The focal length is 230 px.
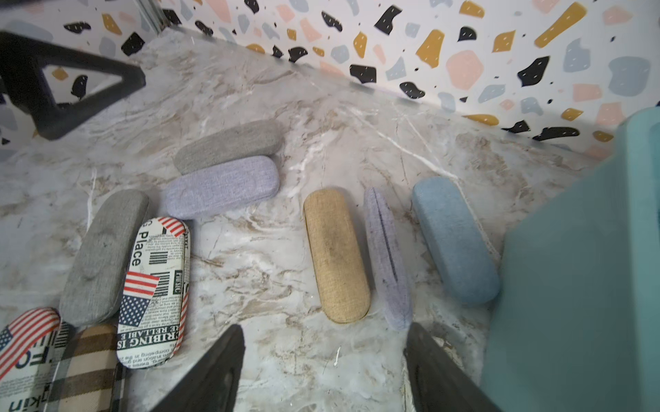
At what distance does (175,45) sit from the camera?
0.512 meters

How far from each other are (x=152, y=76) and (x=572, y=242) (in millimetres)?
680

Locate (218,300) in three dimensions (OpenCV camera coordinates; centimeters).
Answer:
(-13.4, 11.2, 29.0)

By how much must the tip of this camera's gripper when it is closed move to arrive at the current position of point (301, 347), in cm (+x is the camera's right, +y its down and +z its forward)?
(-2.8, 10.3, 17.2)

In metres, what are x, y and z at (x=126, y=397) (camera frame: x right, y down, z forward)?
(-0.216, 0.196, 0.251)

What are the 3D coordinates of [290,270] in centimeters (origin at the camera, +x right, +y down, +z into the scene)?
(-4.6, 8.0, 30.4)

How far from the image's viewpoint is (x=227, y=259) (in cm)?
31.2

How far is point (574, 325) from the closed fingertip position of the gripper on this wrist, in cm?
18.7

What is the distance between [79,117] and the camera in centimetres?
17.0

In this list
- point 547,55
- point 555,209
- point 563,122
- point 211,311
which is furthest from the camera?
point 563,122

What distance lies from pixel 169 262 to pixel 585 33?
0.578 meters

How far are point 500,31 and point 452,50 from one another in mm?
61

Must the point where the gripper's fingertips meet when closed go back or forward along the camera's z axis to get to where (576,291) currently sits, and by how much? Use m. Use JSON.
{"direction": "forward", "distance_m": 0.074}

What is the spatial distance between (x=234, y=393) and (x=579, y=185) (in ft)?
1.004

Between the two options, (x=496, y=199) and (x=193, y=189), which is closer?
(x=193, y=189)

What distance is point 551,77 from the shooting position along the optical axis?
332mm

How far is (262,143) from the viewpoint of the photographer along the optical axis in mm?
352

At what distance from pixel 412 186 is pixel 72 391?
1.461ft

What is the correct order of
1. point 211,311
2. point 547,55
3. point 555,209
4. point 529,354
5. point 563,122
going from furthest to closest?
1. point 563,122
2. point 547,55
3. point 211,311
4. point 555,209
5. point 529,354

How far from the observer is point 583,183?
20.8 centimetres

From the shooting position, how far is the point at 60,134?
168 millimetres

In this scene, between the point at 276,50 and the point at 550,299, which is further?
the point at 276,50

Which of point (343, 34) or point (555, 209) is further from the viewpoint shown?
point (343, 34)

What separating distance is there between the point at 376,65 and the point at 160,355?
517 millimetres

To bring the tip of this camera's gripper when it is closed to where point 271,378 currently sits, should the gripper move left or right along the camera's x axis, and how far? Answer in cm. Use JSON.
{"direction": "left", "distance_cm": 6.0}

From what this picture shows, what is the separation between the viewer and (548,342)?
177 millimetres

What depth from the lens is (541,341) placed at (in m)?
0.184
